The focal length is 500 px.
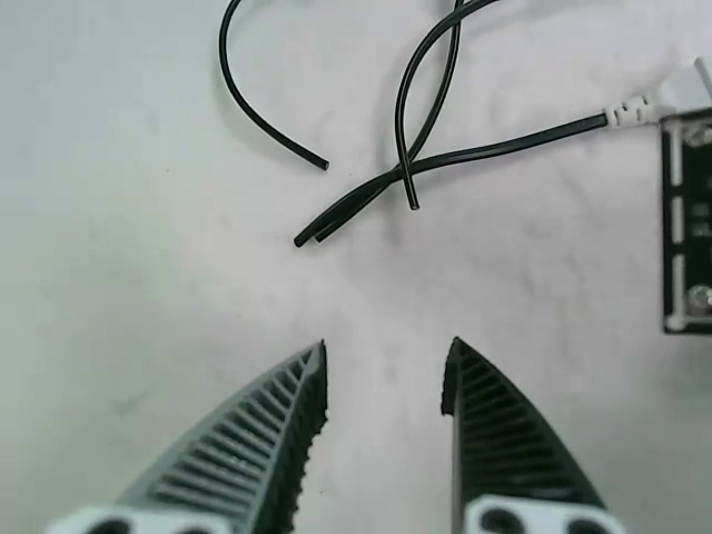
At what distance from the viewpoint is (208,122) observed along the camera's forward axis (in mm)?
227

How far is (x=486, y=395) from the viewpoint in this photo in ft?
0.362

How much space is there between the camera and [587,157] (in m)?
0.189

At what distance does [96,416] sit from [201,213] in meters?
0.093

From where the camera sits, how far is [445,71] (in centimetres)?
20.6

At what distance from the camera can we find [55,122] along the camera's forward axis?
0.245 meters

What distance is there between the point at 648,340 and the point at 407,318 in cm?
8.1

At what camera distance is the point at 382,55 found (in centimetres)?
21.8

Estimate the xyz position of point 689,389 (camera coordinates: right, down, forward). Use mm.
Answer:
(109, 40, 164)

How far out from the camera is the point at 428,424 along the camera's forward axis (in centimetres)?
17.8

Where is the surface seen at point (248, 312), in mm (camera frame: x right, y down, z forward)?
(-44, 18, 202)

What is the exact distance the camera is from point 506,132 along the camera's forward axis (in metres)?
0.198

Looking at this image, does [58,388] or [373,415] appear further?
[58,388]

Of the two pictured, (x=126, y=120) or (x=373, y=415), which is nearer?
(x=373, y=415)

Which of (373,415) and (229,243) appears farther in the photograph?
(229,243)

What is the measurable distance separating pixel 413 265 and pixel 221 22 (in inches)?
5.44

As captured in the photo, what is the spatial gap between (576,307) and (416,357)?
59 millimetres

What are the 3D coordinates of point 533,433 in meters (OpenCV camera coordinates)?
(0.034, 0.032, 0.097)

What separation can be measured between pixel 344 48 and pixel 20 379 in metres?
0.200

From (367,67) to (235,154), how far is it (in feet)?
0.226

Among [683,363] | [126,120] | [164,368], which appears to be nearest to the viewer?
[683,363]

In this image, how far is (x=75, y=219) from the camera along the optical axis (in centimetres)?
22.9

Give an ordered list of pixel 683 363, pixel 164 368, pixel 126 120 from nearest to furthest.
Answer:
1. pixel 683 363
2. pixel 164 368
3. pixel 126 120
